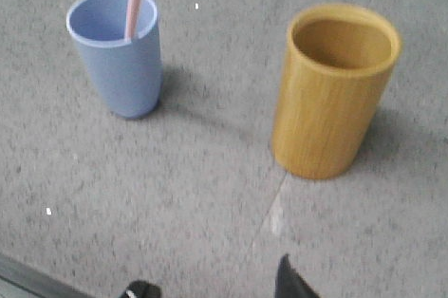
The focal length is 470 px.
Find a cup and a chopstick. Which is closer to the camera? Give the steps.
Cup: pixel (117, 52), depth ≈ 38.8 cm
Chopstick: pixel (137, 0), depth ≈ 34.3 cm
Comparison: 34.3 < 38.8
Closer to the camera: chopstick
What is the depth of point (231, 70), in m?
0.514
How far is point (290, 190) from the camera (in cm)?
42.3
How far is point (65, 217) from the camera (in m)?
0.414
